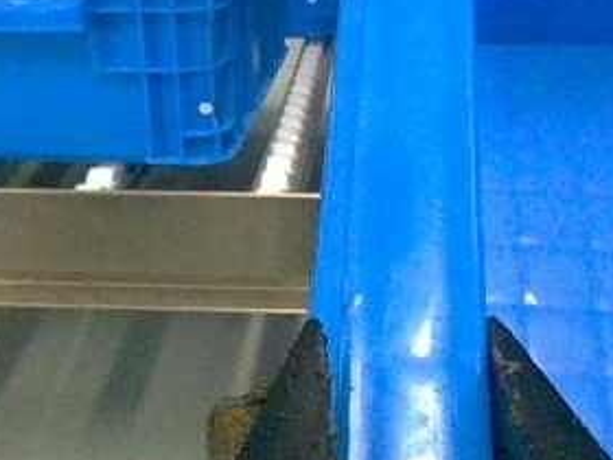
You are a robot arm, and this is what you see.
<question>Could you estimate how far the spot at pixel (14,14) is from the camera in centimetres? Use a full sentence.</question>
<answer>The spot at pixel (14,14) sits 68.9 centimetres from the camera.</answer>
<question>I'm wondering how far the spot at pixel (14,14) is from the spot at pixel (62,211). Use centimetres. Use a full sentence.</question>
<answer>The spot at pixel (62,211) and the spot at pixel (14,14) are 16.2 centimetres apart.</answer>
<question>Say which is nearer to the lens: the spot at pixel (587,417) or the spot at pixel (182,207). Use a full sentence.</question>
<answer>Comparing the spot at pixel (587,417) with the spot at pixel (182,207), the nearer to the camera is the spot at pixel (587,417).</answer>
<question>Who's farther from the camera here, the spot at pixel (349,292) or the spot at pixel (211,161)? Use a full sentence.</question>
<answer>Between the spot at pixel (349,292) and the spot at pixel (211,161), the object deeper in the scene is the spot at pixel (211,161).</answer>
<question>The spot at pixel (62,211) — depth in centimetres? Use a full sentence.</question>
<answer>The distance between the lens and the spot at pixel (62,211) is 68.0 centimetres.</answer>
